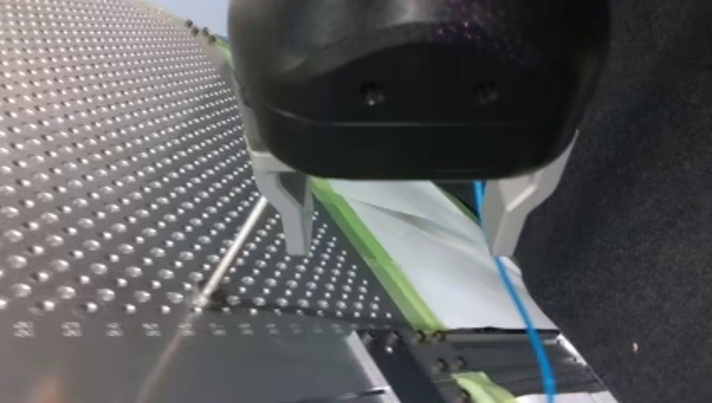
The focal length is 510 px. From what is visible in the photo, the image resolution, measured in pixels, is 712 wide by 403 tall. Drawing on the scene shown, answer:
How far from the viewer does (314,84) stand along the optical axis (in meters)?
0.078

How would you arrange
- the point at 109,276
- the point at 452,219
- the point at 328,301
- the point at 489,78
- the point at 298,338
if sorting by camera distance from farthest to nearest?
the point at 452,219 → the point at 328,301 → the point at 298,338 → the point at 109,276 → the point at 489,78

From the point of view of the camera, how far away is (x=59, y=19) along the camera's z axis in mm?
539

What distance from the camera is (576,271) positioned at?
0.714 metres

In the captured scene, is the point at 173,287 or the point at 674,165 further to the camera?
the point at 674,165

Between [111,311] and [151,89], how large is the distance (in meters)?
0.331

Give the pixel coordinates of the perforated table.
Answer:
(93, 168)

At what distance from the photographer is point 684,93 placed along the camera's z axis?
662mm

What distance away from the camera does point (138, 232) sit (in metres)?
0.333

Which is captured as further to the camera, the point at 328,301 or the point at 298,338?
the point at 328,301

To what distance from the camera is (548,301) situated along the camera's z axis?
728 millimetres

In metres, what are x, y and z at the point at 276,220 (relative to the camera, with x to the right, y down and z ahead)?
(-0.077, 0.003, 0.456)

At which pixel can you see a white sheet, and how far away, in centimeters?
(437, 252), 64.6 centimeters

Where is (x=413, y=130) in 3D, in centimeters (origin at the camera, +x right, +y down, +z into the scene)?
(0.9, -1.5, 8.5)

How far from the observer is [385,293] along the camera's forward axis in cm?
46.7

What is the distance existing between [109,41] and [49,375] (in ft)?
1.531

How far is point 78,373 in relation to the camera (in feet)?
0.751

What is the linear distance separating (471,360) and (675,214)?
357mm

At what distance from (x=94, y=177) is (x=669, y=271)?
633mm

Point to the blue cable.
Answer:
(526,316)
